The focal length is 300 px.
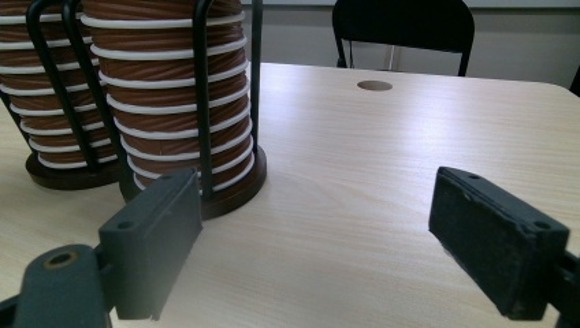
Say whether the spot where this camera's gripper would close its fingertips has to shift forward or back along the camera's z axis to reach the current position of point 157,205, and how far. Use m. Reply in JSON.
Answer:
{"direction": "back", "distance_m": 0.038}

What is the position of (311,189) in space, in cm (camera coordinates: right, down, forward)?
(1.7, 1.8, 22.0)

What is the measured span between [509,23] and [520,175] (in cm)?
135.9

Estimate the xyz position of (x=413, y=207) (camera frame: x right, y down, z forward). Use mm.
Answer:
(85, 29, 202)

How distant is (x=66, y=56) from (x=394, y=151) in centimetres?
25.8

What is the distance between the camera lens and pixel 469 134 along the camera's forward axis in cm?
29.5

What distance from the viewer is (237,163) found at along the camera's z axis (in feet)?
0.64

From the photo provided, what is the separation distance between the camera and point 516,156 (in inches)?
10.19

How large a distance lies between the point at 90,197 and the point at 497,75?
5.235ft

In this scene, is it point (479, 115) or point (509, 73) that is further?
point (509, 73)

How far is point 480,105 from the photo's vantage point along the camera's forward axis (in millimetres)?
359

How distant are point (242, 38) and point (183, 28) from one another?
1.57 inches

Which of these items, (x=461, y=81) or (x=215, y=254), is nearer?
(x=215, y=254)

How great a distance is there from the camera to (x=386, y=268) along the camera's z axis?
16.0cm

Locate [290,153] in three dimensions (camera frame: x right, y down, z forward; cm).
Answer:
(0.2, -1.0, 26.4)

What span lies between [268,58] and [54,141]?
1.54 metres

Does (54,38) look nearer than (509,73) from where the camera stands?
Yes

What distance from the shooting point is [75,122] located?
0.664 ft

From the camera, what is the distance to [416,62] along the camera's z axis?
1.41m

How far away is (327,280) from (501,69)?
60.85 inches

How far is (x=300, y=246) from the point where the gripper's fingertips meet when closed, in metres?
0.07

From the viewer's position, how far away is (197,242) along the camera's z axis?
176 millimetres

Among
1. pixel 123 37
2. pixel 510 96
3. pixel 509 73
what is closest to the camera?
pixel 123 37

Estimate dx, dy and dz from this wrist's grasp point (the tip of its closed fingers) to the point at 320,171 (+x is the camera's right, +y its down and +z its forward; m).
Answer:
(0.017, -0.003, 0.127)

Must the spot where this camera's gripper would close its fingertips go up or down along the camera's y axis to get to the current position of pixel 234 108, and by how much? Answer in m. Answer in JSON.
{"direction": "up", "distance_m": 0.043}

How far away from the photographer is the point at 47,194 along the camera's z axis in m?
0.22

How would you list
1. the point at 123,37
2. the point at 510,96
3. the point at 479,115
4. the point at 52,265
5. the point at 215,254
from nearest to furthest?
the point at 52,265
the point at 123,37
the point at 215,254
the point at 479,115
the point at 510,96
